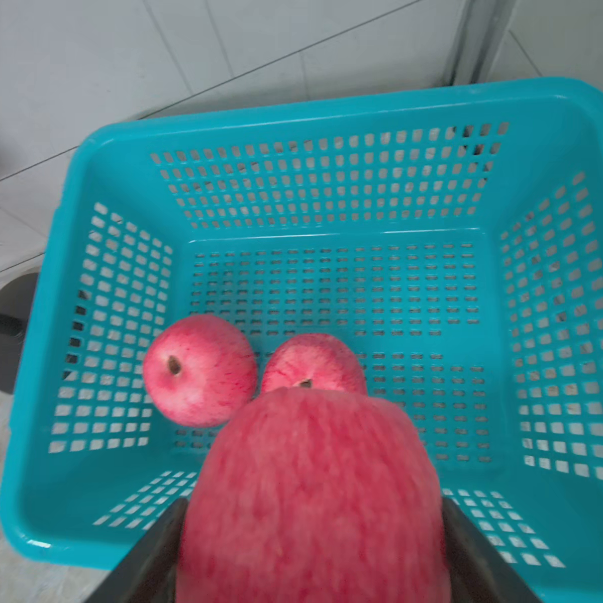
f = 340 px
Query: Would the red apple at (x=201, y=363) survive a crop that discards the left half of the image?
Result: no
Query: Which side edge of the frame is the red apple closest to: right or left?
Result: left
